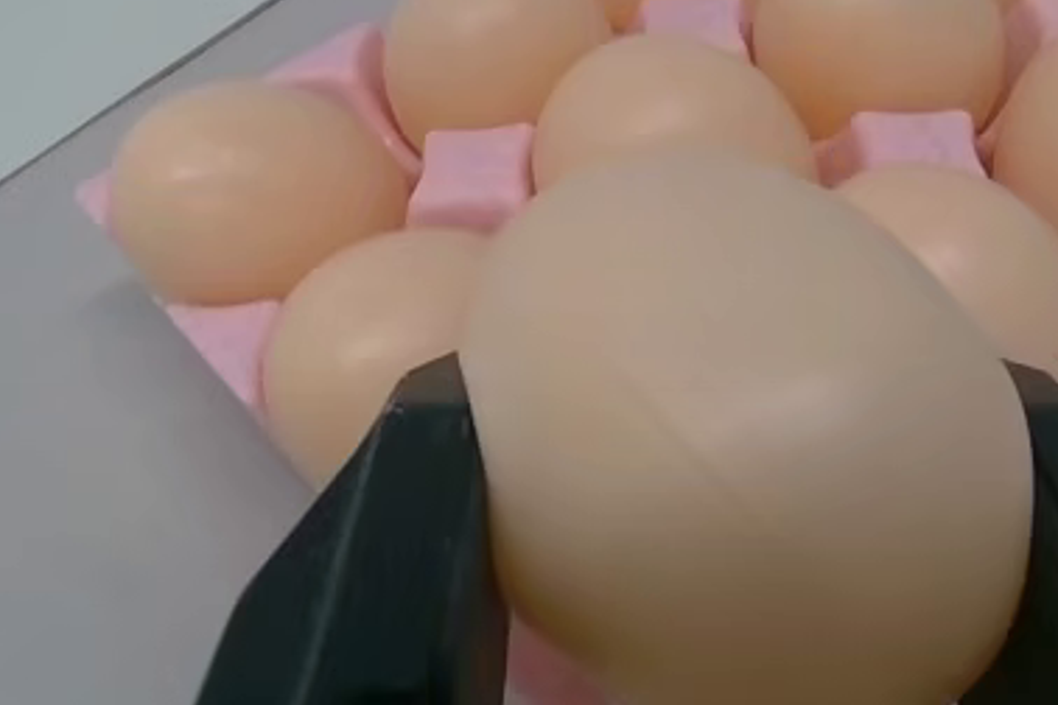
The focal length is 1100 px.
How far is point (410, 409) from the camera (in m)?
0.080
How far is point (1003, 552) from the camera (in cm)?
7.1
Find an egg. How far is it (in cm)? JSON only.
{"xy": [751, 432], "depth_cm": 6.8}
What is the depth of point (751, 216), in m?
0.079
